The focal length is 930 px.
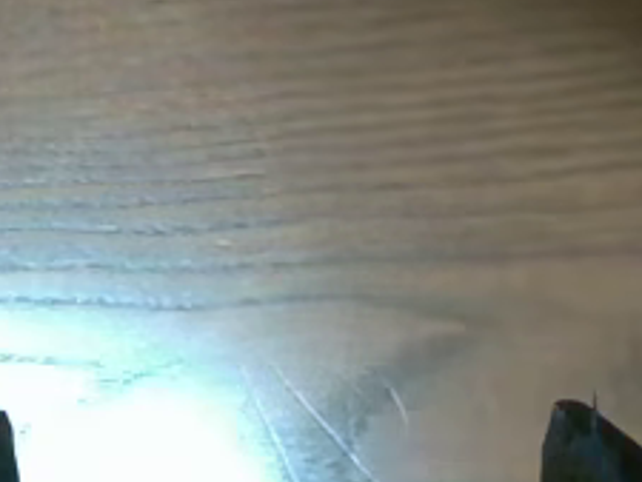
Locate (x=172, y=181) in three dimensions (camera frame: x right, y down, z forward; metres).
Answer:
(-0.038, -0.015, 0.232)

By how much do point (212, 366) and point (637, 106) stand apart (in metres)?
0.130

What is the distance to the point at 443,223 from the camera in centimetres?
24.3

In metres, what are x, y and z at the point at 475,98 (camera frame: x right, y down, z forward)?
(0.039, -0.037, 0.239)

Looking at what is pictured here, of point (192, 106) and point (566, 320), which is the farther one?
point (566, 320)

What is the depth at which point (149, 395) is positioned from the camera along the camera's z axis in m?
0.241

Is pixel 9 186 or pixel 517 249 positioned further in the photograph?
pixel 517 249

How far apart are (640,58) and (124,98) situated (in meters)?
0.134

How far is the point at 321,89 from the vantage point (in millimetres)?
233

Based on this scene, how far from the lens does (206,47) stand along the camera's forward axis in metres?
0.227

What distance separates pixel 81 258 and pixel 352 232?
69 mm

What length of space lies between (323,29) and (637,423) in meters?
0.136

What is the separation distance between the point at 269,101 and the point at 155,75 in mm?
29

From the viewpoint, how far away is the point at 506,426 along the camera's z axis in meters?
0.255

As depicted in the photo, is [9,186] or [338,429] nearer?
[9,186]

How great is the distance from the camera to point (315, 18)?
23.0 centimetres

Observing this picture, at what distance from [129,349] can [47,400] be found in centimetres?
2.5

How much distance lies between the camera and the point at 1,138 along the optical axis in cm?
22.4

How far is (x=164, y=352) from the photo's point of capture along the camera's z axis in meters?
0.239

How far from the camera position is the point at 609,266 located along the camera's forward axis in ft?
0.825

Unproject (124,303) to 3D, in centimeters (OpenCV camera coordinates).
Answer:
(-5.0, 1.6, 23.6)
